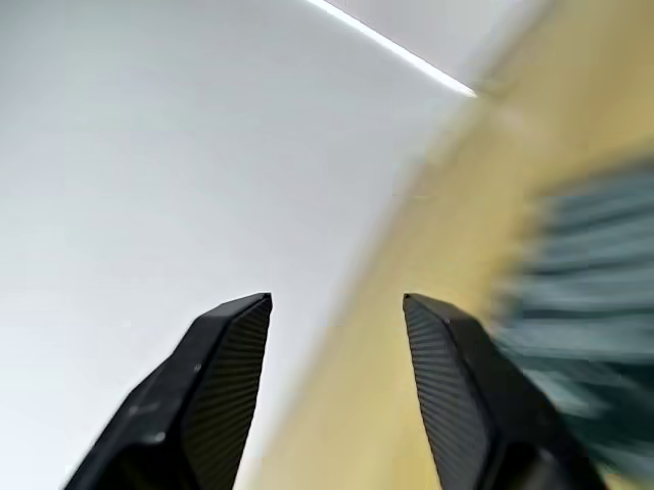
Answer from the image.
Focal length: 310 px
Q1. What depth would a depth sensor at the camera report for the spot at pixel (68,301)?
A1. 61.2 centimeters.

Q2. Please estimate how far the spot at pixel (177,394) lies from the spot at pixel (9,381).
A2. 79.4 centimeters.

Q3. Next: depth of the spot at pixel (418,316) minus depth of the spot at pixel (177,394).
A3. 3.1 centimeters.

